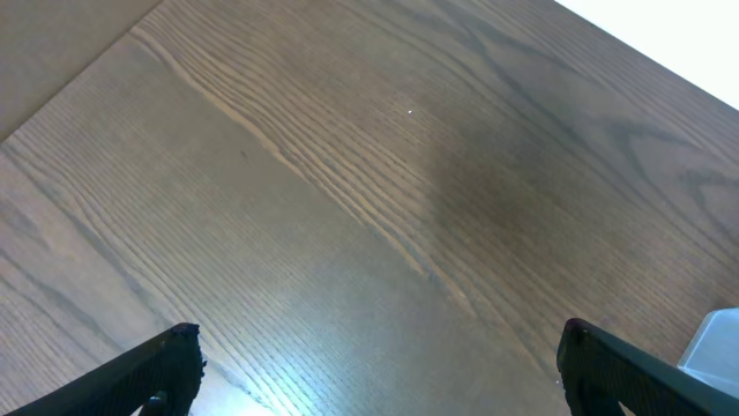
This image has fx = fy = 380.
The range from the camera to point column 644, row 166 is 391 mm.
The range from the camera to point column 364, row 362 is 347 mm.
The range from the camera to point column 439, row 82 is 418 mm.
